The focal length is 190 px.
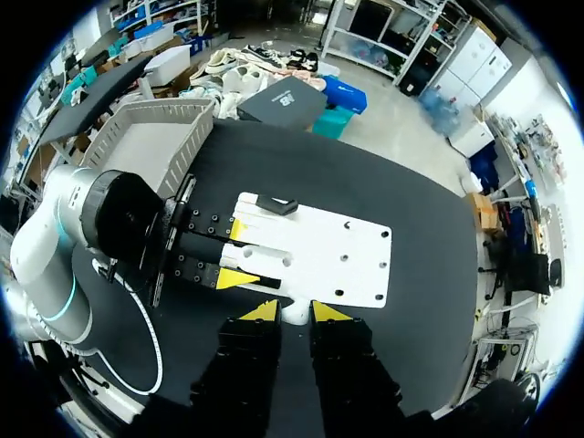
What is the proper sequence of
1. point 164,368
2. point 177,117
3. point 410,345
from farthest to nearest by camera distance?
point 177,117 → point 410,345 → point 164,368

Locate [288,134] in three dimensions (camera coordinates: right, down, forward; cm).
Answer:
(-1.6, -21.4, 39.8)

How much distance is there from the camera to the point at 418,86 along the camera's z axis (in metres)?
1.798

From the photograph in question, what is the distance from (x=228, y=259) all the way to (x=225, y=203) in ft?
0.335

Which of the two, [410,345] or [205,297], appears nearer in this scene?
[205,297]

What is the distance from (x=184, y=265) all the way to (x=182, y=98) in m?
0.399

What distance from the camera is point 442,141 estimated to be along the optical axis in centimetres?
176.2

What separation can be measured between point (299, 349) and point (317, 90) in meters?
0.865

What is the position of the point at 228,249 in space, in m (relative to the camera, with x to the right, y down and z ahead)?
(-0.110, 0.033, 0.299)

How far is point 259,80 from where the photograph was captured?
629 mm

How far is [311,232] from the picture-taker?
32.9cm

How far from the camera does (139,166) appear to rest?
0.325 meters

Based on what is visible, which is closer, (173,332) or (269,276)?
(269,276)

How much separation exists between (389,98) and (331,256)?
257.0cm

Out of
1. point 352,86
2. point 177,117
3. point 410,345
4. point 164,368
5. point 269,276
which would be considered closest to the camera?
point 269,276

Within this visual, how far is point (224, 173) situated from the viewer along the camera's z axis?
34.7 centimetres

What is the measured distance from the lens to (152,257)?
5.38 inches

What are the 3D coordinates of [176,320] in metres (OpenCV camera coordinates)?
(-0.205, 0.157, 0.257)

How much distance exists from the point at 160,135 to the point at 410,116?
2.559 m

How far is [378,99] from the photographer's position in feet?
5.792

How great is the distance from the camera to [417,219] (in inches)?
15.10

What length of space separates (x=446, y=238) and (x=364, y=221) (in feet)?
0.864

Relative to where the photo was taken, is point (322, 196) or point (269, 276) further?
point (322, 196)
